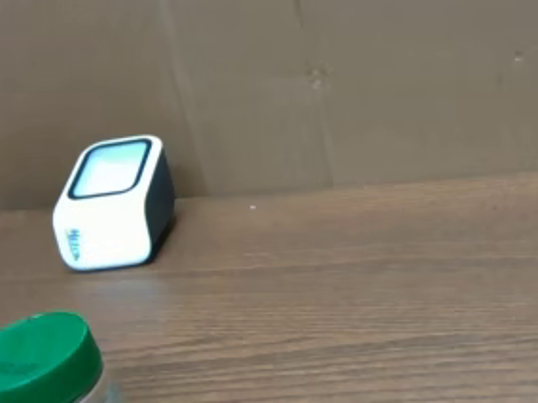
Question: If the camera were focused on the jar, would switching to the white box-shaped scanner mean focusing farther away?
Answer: Yes

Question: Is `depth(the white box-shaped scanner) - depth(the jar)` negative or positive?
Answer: Positive

